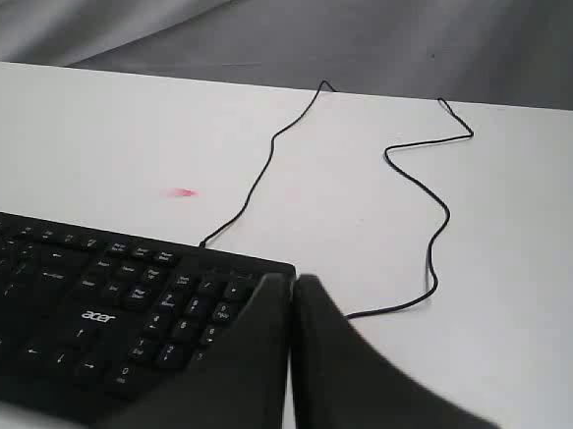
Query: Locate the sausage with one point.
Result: I can't spot any sausage.
Query: Any keyboard in view?
Result: yes
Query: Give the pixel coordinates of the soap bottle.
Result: I don't see any soap bottle in this image.
